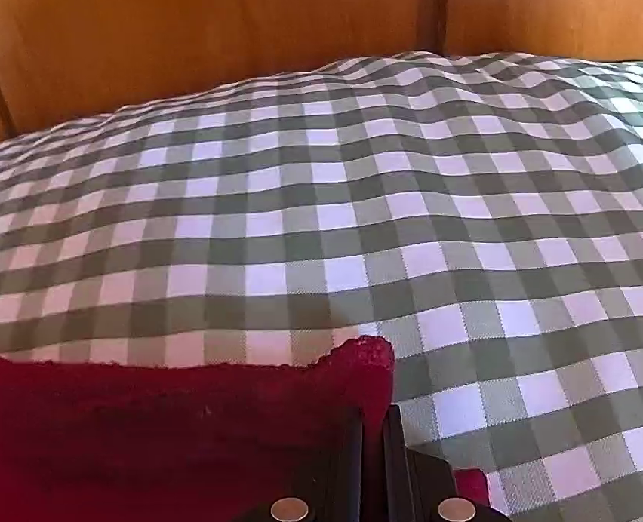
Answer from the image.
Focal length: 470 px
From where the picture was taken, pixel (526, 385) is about 0.132 metres away.
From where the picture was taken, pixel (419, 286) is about 0.162 metres away.
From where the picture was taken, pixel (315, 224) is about 0.187 metres away.
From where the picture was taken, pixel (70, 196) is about 0.219 metres away.
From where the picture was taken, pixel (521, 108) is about 0.247 metres away.
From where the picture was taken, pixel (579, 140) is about 0.226 metres away.
